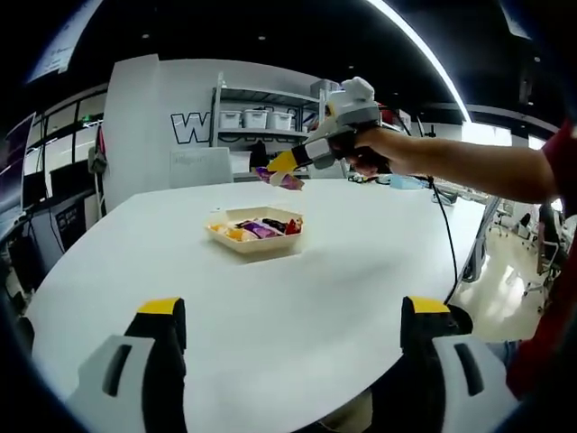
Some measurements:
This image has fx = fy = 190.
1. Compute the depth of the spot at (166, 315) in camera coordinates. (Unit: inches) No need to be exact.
3 inches
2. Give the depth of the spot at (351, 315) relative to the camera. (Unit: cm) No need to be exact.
19 centimetres
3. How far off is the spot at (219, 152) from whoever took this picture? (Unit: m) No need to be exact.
1.26 metres
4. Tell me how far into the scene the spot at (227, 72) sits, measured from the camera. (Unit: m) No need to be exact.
2.20 metres
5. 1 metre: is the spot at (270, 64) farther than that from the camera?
yes
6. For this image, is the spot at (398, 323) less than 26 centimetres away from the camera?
yes
